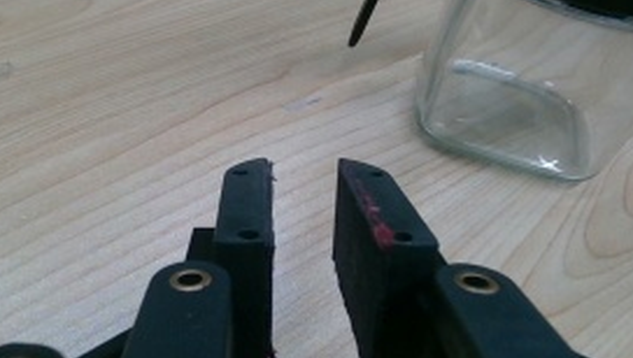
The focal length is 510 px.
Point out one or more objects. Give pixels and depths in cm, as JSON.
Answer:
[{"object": "jar", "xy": [517, 82], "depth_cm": 17.5}]

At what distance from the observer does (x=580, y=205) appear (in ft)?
0.642

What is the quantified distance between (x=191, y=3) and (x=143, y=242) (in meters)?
0.144

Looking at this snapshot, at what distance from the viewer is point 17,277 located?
0.433ft

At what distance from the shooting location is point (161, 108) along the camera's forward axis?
0.189 meters

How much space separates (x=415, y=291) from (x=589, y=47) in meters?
0.120

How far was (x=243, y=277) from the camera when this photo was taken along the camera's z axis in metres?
0.076

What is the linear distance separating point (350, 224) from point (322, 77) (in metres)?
0.138

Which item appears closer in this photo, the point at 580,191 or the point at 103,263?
the point at 103,263

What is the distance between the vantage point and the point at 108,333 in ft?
0.419

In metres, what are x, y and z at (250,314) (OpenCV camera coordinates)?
(-0.010, 0.021, 0.078)

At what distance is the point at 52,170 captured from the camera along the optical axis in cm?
15.9

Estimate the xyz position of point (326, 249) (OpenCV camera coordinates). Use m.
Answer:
(0.003, 0.022, 0.160)

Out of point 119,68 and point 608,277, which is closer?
point 608,277

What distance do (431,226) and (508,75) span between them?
0.056 m

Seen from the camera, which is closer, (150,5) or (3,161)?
(3,161)

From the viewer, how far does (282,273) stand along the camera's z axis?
0.496 feet

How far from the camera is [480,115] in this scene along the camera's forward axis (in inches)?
7.29
